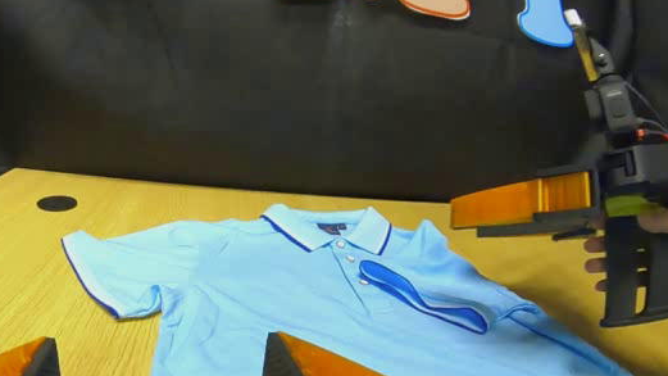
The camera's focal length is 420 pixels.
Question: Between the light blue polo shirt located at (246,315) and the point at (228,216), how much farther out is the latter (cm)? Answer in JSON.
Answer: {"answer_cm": 20.6}

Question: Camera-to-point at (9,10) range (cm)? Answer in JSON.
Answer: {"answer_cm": 39.3}

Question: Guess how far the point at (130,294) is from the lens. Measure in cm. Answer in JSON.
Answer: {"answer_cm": 28.8}

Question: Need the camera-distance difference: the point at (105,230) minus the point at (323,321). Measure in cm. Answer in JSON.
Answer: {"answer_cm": 7.7}

